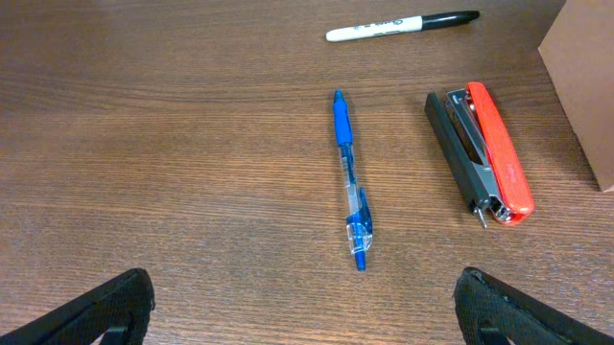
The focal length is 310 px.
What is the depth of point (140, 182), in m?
0.25
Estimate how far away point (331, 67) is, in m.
0.28
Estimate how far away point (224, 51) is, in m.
0.32
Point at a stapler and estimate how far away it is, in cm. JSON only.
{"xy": [465, 120], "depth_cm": 21.0}
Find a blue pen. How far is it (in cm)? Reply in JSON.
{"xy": [359, 225], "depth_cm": 19.3}
